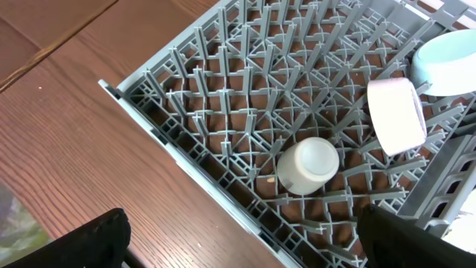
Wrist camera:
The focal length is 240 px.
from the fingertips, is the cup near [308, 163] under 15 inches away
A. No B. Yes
B
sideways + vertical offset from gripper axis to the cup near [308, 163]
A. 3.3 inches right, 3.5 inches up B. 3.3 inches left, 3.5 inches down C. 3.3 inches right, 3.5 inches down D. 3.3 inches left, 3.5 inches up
C
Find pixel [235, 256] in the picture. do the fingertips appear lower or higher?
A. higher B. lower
A
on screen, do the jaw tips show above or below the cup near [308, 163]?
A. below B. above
A
